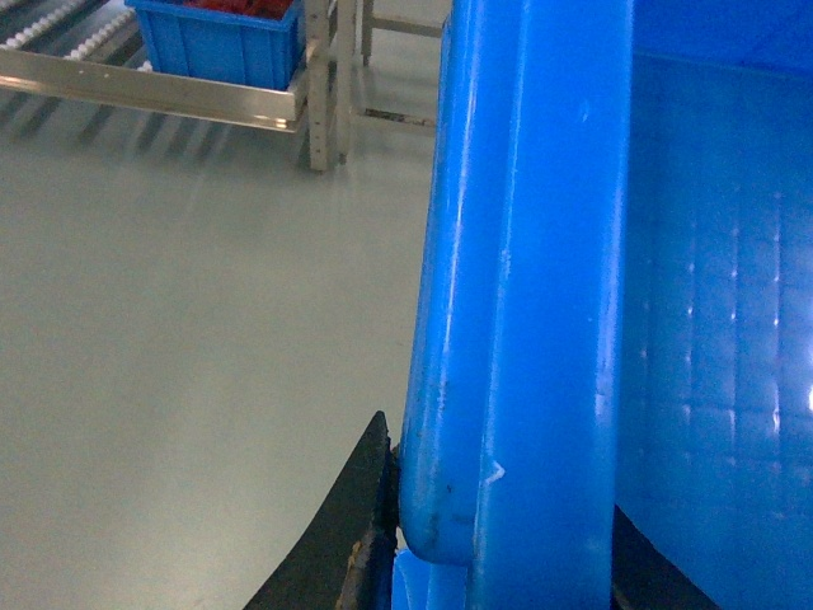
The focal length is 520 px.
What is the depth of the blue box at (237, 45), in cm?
112.6
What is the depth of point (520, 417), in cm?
6.2
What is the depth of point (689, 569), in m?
0.210
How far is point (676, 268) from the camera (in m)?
0.236
